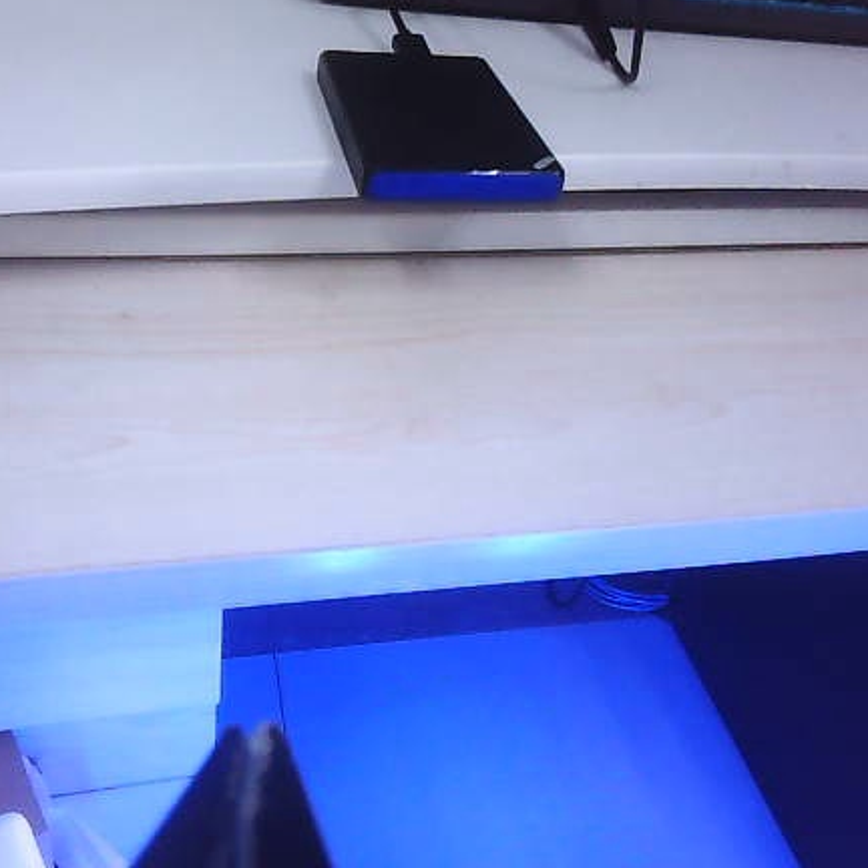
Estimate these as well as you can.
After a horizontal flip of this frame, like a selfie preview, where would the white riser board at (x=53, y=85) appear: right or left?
Right
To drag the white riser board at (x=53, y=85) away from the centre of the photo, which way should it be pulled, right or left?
Left
